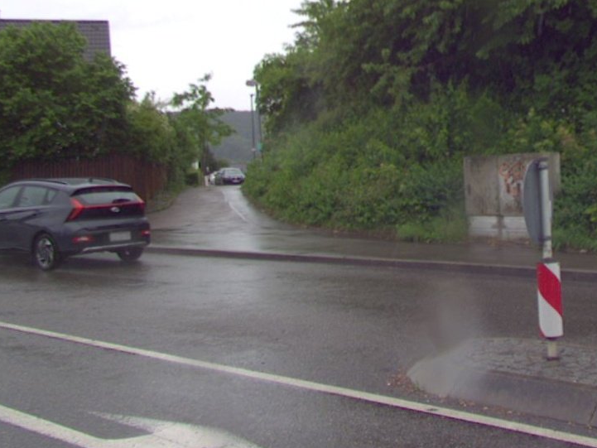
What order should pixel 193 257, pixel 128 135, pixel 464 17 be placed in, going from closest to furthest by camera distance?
pixel 193 257 < pixel 464 17 < pixel 128 135

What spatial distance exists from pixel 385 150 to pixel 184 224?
5026 mm

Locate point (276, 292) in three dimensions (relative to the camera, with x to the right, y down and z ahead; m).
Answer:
(-0.24, 0.86, 10.90)

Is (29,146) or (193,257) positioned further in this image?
(29,146)

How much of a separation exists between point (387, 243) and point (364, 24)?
678cm

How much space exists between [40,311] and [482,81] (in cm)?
1184

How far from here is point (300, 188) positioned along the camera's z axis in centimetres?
2103

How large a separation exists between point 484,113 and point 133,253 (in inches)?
307

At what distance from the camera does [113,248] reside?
1322 cm

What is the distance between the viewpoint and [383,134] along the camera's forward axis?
20.2 meters

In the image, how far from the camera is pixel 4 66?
23059mm

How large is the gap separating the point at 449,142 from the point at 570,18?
187 inches

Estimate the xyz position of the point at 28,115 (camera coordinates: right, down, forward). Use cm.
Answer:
(-692, -280, 2270)

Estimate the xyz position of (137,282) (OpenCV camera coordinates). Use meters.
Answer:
(-2.26, 0.81, 12.43)

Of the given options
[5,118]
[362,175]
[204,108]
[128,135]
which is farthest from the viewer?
[204,108]

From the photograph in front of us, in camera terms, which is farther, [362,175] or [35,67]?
[35,67]

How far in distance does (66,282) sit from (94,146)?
457 inches

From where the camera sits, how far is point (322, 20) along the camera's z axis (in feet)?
73.6

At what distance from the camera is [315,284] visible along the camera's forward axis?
38.1 feet

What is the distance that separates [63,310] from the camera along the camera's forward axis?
10.2m

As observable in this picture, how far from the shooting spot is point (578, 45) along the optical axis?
17055mm

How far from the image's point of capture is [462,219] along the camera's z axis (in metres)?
15.7
